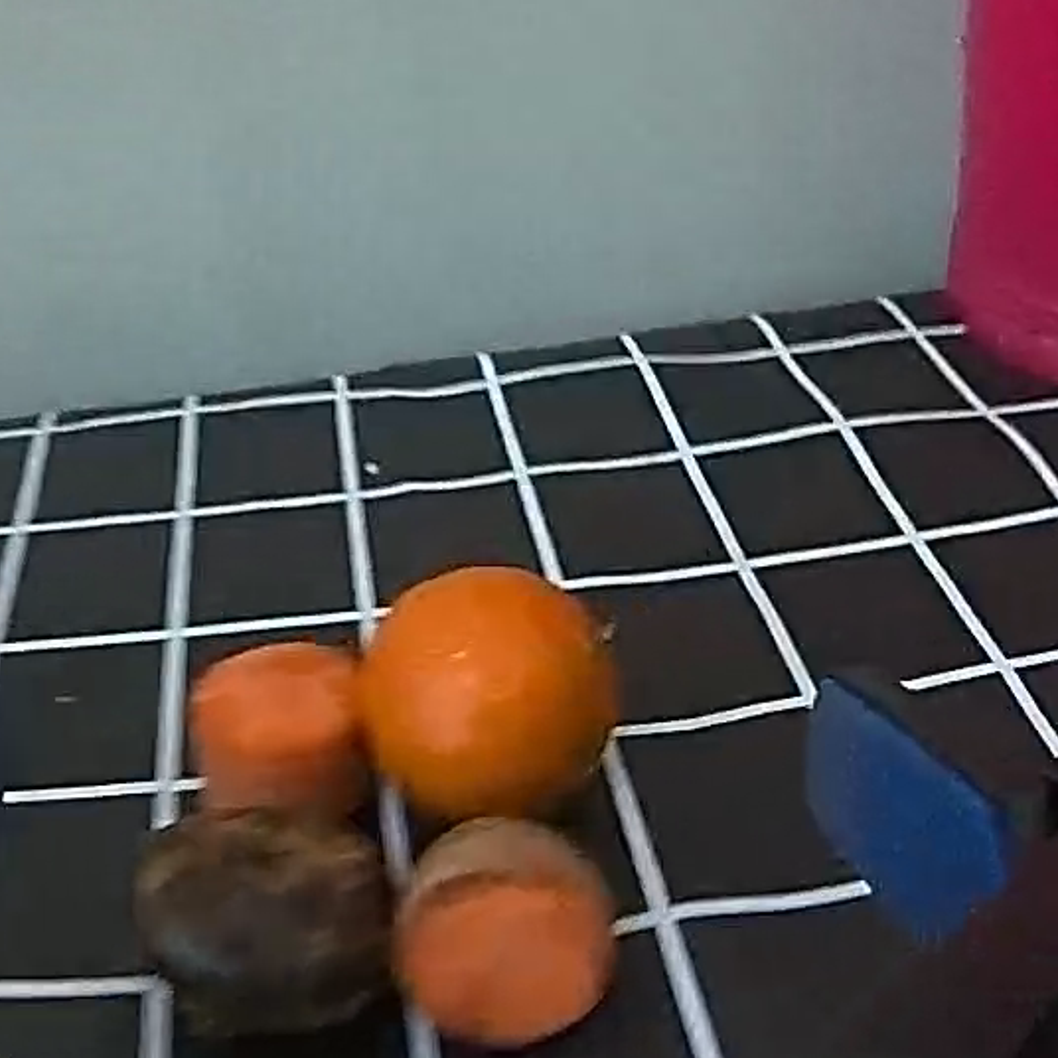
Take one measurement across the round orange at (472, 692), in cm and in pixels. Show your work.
Actual span ~ 4.1 cm
Opposite edges: (356, 702), (615, 681)
Apparent span = sqrt((615 - 356)**2 + (702 - 681)**2) = 260 px
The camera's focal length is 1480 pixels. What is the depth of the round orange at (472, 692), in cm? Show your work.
Distance from the camera = focal length * actual span / apparent span = 1480 * 4.1 / 260 = 23.3 cm
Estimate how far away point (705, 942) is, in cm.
20.9
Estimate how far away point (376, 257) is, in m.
0.424
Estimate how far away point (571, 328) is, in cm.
43.7
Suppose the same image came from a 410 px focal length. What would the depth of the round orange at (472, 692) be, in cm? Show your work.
Distance from the camera = focal length * actual span / apparent span = 410 * 4.1 / 260 = 6.5 cm
